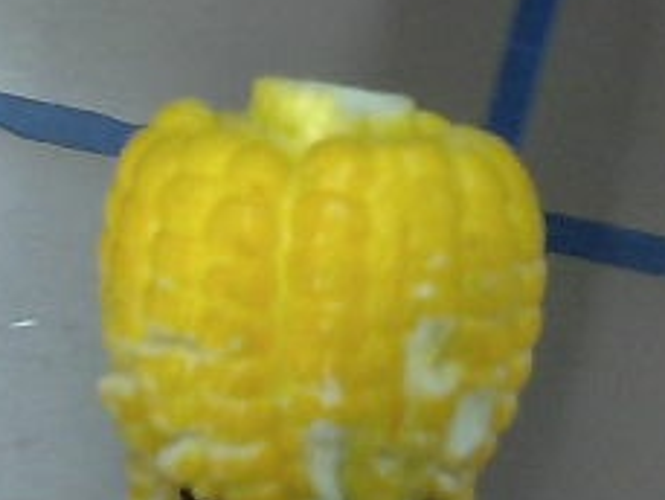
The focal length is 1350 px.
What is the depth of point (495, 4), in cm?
33.0
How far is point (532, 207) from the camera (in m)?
0.140
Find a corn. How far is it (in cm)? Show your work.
Pixel: (320, 260)
Endpoints: (105, 403), (492, 447)
Apparent size = √((492 − 105)² + (447 − 403)²) = 389 px
Actual size ≈ 4.0 cm
Depth = focal length × actual size / apparent size = 1350 × 4.0 / 389 = 13.9 cm
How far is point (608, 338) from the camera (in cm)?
33.9
